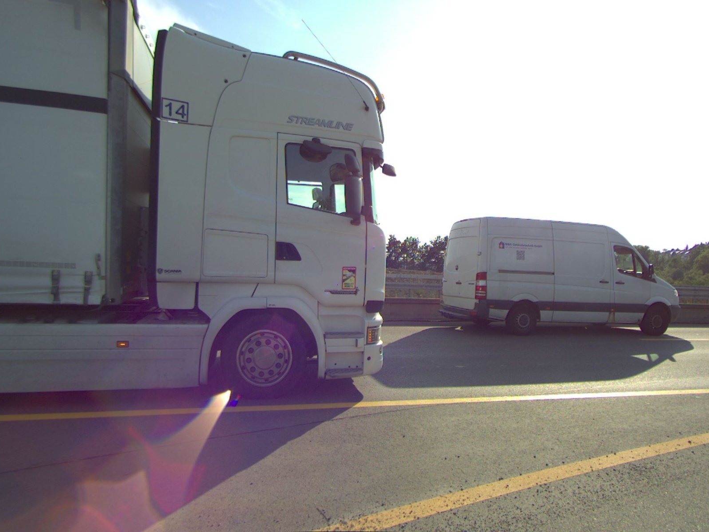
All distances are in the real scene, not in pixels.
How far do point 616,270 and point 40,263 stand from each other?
11.2 meters

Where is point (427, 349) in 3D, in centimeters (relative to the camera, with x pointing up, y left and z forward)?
(-140, -128, 764)

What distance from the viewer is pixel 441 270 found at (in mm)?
10087

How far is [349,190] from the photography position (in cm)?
490

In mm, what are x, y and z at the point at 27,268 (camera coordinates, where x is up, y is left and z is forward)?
(-21, 3020, 3984)

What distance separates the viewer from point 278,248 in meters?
4.66

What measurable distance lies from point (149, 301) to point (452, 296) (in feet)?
22.1

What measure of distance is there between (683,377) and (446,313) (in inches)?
174

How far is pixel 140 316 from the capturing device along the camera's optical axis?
457cm

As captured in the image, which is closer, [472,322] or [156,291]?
[156,291]

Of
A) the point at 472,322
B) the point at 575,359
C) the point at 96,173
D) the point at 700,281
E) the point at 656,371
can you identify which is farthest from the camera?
the point at 700,281

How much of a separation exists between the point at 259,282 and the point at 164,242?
1.03 metres

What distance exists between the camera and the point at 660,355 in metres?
7.67

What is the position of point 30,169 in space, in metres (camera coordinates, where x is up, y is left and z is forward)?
(0.86, 3.00, 4.01)

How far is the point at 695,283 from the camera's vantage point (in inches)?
1015

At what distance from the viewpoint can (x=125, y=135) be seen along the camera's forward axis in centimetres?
428

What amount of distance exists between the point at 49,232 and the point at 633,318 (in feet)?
38.5

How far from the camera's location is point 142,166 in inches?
170

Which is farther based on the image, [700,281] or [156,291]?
[700,281]

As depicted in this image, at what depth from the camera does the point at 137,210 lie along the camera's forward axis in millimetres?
4294

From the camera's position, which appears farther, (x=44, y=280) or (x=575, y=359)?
(x=575, y=359)

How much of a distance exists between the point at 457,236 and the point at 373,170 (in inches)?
201

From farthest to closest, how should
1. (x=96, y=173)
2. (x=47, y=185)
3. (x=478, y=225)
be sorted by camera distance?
(x=478, y=225)
(x=96, y=173)
(x=47, y=185)
